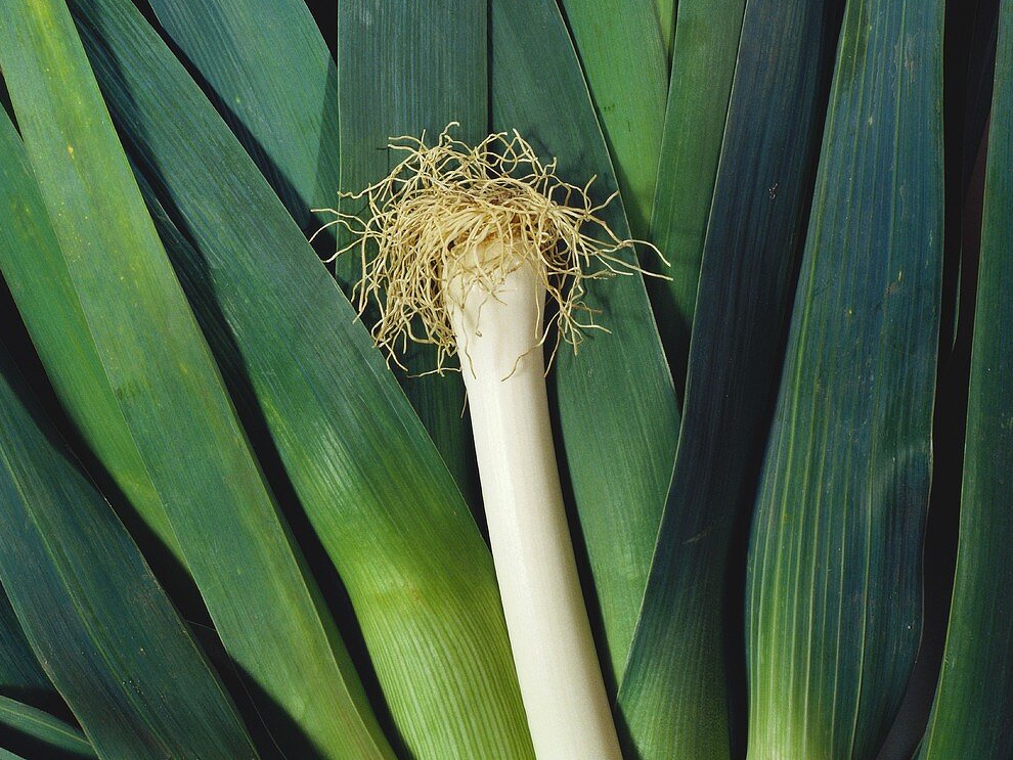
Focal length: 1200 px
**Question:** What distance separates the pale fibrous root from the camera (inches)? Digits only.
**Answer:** 13.2

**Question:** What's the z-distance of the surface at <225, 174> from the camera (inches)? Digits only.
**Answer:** 13.5

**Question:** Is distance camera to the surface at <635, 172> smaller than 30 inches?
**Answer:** Yes

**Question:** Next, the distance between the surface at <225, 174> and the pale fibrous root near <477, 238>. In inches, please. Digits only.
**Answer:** 2.9

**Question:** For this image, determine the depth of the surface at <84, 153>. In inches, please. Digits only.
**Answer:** 13.0

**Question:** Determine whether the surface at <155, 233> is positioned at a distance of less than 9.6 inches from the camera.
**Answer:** No

